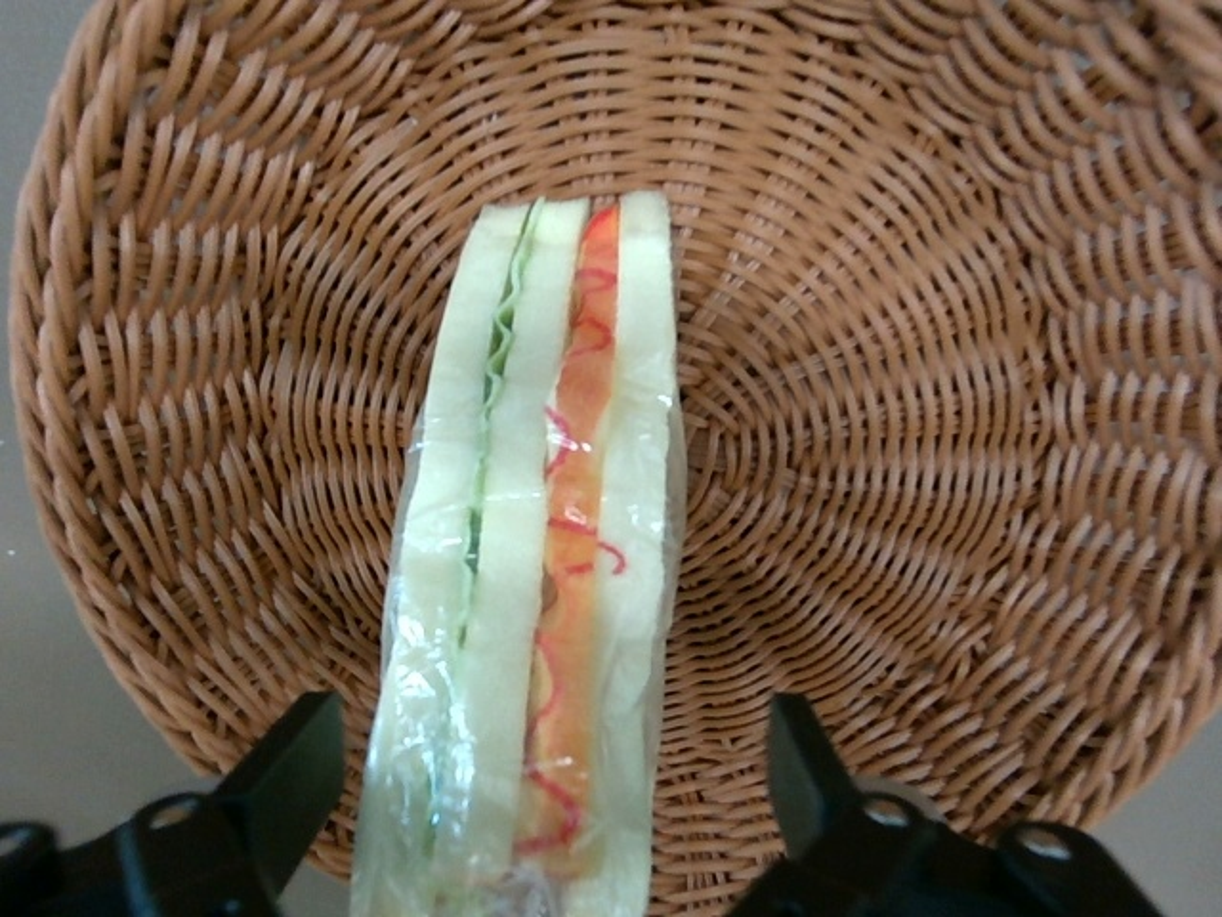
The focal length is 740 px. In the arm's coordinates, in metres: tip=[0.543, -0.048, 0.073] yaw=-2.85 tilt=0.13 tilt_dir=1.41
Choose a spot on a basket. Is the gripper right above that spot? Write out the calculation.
Basket: pixel (948, 224)
Going straight down, the gripper lands at: (561, 705)
Gap right in the image ≈ 0.094 m
Gap up in the image ≈ 0.101 m
Image right, in the arm's axes = (cos(yaw), sin(yaw)) = (cos(-2.85), sin(-2.85)) = (-0.958, -0.287)
Image up, in the arm's axes = (-sin(yaw), cos(yaw)) = (0.287, -0.958)
Move = gap right * image right + gap up * image up = 0.094 * (-0.958, -0.287) + 0.101 * (0.287, -0.958) = (-0.061, -0.124) m
Target = tip + move = (0.543, -0.048) + (-0.061, -0.124) = (0.482, -0.172) m
Distance to move = sqrt((-0.061)^2 + (-0.124)^2) = 0.138 m
Lined up (within 0.02 m)? 0.138 >= 0.02, so no
